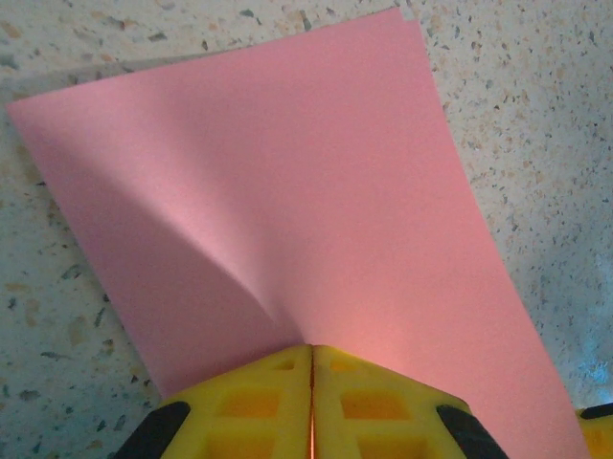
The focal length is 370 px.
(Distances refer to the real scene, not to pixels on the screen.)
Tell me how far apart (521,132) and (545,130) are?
15 mm

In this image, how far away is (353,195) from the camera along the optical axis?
0.318 ft

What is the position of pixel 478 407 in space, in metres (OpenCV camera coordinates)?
(0.059, 0.062, 0.128)

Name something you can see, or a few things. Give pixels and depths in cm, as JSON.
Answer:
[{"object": "sheet", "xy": [286, 192], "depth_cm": 8.8}]

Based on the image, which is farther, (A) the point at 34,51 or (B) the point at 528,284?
(B) the point at 528,284

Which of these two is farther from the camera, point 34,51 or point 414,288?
point 414,288

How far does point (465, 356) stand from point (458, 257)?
33 mm

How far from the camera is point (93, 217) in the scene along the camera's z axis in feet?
0.227

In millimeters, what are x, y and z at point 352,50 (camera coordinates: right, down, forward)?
(12, -46, 94)

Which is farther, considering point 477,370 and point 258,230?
point 477,370

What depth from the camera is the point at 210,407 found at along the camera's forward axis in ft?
0.206

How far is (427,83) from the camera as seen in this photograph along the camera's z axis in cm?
10.8

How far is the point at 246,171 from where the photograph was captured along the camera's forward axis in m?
0.083

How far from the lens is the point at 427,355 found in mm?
114

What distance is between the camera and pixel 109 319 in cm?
7.2

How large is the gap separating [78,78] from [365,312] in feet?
0.274

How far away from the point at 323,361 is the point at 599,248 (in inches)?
5.97

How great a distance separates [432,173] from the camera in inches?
4.35
